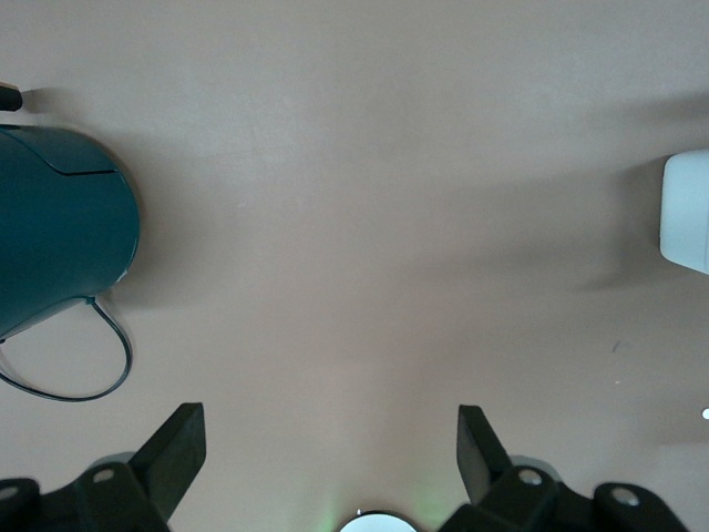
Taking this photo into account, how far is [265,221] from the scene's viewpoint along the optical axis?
586 mm

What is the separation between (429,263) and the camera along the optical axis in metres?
0.59

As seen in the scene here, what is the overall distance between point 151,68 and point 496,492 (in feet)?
2.01

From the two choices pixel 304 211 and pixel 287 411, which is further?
pixel 287 411

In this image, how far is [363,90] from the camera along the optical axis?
540mm

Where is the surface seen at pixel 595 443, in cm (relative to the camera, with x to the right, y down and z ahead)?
(37.0, 27.0, 66.3)

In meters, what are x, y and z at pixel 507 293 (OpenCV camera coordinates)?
(0.211, 0.031, 0.603)

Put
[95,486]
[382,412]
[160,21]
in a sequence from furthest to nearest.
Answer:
1. [382,412]
2. [160,21]
3. [95,486]

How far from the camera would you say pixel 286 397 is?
0.65 meters

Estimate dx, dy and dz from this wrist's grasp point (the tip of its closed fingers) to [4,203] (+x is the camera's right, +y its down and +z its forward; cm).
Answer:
(-29.9, -12.1, 20.9)

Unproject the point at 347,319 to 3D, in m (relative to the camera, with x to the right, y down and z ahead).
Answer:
(-0.015, 0.070, 0.619)

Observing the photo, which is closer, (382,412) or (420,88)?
(420,88)

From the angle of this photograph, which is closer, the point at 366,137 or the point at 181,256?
the point at 366,137

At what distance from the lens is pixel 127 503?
92 millimetres

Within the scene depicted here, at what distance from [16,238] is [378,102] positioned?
0.41m

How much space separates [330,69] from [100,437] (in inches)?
25.94

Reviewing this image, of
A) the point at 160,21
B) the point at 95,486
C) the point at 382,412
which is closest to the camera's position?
the point at 95,486

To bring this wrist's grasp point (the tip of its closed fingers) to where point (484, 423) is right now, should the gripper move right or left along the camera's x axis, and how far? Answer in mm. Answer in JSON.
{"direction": "right", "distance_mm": 50}

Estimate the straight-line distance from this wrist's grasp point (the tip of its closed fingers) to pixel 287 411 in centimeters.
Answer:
52.9

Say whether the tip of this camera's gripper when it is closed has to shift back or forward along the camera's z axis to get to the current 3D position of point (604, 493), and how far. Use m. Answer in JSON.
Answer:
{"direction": "back", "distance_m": 0.066}

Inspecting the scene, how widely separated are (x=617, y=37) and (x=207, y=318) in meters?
0.65

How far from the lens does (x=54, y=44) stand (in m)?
0.54

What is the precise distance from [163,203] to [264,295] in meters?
0.19

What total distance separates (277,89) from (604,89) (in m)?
0.41

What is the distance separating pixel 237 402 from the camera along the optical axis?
0.66 m

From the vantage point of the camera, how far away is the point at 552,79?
20.95 inches

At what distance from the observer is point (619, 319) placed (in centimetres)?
60.9
